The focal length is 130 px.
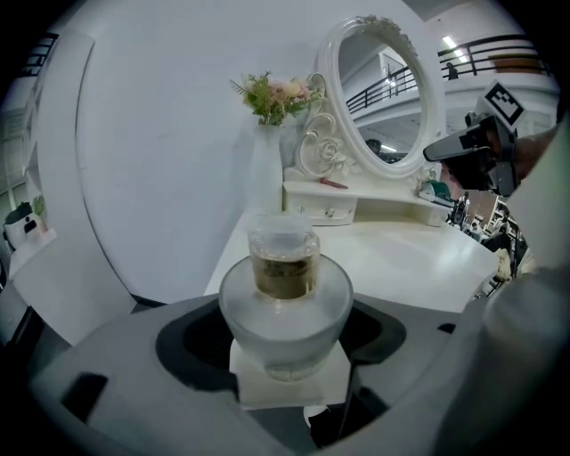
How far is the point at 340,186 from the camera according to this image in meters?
0.321

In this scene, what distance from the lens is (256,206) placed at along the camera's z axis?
388mm

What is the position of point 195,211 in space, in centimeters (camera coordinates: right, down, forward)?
(-32.6, -5.8, 43.7)

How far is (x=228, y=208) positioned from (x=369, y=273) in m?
0.439

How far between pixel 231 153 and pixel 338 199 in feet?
1.112

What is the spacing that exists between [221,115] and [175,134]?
0.169m

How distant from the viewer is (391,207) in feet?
1.303

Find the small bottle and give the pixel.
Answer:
(285, 272)

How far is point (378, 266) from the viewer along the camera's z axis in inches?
7.97

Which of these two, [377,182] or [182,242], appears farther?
[182,242]

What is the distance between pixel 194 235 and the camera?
47.7 cm

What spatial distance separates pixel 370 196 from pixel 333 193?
0.107 metres

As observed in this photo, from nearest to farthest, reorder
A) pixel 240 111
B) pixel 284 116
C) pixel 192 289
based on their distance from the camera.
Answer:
pixel 284 116, pixel 240 111, pixel 192 289

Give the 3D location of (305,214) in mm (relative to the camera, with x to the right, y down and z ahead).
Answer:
(47, -31, 315)

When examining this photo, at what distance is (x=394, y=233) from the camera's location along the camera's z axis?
314 mm

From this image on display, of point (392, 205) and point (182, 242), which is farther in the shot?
point (182, 242)

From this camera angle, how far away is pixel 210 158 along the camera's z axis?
0.366m

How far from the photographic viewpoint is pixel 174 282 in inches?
21.76
